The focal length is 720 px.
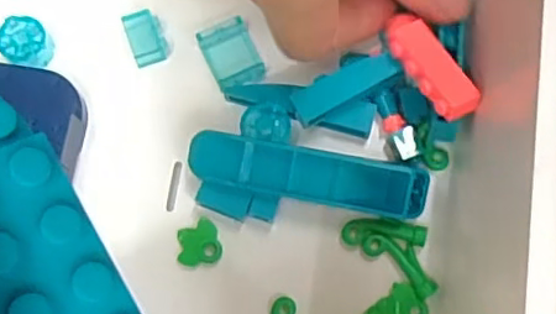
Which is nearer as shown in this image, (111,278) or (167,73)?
(111,278)

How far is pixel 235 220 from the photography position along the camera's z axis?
222 millimetres

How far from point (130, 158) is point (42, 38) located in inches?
1.84

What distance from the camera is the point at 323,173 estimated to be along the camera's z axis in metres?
0.212

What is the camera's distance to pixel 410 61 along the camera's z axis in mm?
211

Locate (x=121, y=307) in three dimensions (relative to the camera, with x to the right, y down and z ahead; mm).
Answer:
(-19, 19, 90)

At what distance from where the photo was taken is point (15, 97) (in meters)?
0.226

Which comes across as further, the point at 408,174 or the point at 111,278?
the point at 408,174

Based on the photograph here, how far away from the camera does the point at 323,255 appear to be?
22.1cm

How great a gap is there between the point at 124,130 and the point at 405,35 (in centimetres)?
9.5

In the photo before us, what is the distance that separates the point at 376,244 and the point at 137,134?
84 millimetres

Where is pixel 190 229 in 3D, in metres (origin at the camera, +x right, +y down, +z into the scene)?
(-0.027, 0.022, 0.222)

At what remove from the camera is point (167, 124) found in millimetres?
234

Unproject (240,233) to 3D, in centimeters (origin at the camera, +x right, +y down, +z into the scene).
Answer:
(-1.2, 2.3, 22.2)

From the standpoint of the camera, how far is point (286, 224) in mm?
223

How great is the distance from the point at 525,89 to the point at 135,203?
0.404 feet

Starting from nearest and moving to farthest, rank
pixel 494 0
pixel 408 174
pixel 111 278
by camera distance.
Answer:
1. pixel 111 278
2. pixel 408 174
3. pixel 494 0

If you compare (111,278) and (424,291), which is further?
(424,291)

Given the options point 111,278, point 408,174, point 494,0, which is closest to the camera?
point 111,278

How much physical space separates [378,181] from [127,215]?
79 mm

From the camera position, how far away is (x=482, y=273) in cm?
21.7

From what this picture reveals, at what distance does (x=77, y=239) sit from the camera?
0.089 m

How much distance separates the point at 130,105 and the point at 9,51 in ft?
0.134
